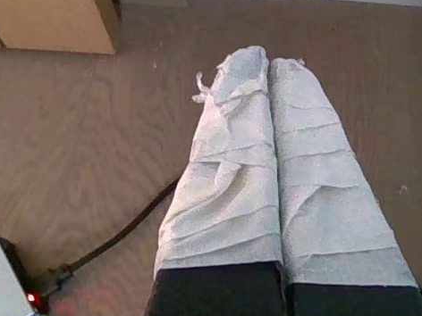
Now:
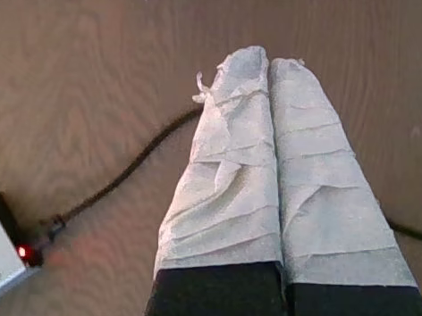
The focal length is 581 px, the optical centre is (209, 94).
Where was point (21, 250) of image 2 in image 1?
[29, 295]
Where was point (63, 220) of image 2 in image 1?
[71, 268]
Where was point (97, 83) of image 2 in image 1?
[107, 142]
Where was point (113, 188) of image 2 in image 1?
[120, 240]
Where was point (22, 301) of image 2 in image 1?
out of view
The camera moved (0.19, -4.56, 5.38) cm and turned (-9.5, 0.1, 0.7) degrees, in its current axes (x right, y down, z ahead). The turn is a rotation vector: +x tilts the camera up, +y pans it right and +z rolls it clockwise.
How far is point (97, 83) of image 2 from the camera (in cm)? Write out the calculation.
In image 1: (107, 142)
Lens distortion: small
Without the rotation = (107, 142) rotated by (9.5, -0.1, -0.7) degrees = (106, 47)
Shift in y = 47 - 83 = -36 px
Pixels from centre = 47 - 94 = -47 px
Depth = (focal length * move down - pixels from centre * move ahead) / shift = (581 * (-4.56) - (-47) * 5.38) / (-36) = (-2649.36 - (-252.86)) / (-36) = -2396.5 / (-36) = 66.6 cm
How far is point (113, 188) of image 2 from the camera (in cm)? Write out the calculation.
In image 1: (120, 240)
Lens distortion: small
Without the rotation = (120, 240) rotated by (9.5, -0.1, -0.7) degrees = (123, 142)
Shift in y = 142 - 188 = -46 px
Pixels from centre = 142 - 94 = 48 px
Depth = (focal length * move down - pixels from centre * move ahead) / shift = (581 * (-4.56) - 48 * 5.38) / (-46) = (-2649.36 - 258.24) / (-46) = -2907.6 / (-46) = 63.2 cm
